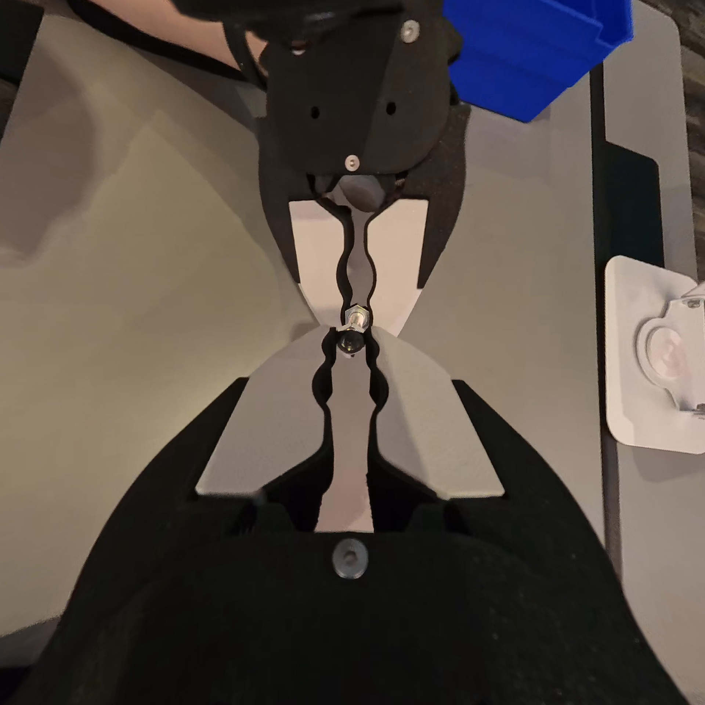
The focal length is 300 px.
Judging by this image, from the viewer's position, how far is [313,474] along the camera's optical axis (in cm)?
6.9

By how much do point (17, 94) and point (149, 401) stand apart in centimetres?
28.9

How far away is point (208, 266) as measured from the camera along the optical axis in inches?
9.82

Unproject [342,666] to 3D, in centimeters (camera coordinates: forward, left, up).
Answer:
(3.8, 0.1, -4.1)

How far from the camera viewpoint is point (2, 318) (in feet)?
0.69

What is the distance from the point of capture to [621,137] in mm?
401

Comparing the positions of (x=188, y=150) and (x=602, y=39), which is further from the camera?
(x=602, y=39)

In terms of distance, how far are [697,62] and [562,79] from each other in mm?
2912

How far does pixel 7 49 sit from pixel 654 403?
0.73 meters

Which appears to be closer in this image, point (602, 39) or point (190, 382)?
point (190, 382)

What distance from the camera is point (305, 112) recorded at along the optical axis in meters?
0.12

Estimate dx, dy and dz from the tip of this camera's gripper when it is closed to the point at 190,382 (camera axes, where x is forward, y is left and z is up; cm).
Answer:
(9.2, 12.8, -3.4)

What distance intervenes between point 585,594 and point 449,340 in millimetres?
260

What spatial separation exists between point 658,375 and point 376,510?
368mm

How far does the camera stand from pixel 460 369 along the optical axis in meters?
0.29

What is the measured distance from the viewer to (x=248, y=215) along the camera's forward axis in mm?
263

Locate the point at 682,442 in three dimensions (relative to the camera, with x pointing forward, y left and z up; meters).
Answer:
(0.350, -0.390, -0.107)

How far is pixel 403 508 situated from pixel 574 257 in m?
0.41

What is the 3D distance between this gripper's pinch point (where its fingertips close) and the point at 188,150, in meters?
0.25

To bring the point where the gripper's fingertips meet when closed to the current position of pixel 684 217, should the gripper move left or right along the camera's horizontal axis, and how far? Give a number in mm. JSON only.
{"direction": "right", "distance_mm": 462}

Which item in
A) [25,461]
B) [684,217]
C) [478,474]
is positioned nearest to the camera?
[478,474]

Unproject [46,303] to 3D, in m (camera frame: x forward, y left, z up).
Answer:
(0.218, 0.226, 0.036)

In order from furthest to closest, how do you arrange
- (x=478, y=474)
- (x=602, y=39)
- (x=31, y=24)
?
(x=602, y=39) → (x=31, y=24) → (x=478, y=474)

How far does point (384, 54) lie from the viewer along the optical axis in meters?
0.10

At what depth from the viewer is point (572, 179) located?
36.8 centimetres

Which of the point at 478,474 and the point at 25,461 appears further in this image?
the point at 25,461

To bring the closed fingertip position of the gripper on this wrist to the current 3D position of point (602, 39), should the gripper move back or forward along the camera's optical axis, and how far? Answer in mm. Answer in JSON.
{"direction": "forward", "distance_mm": 142}
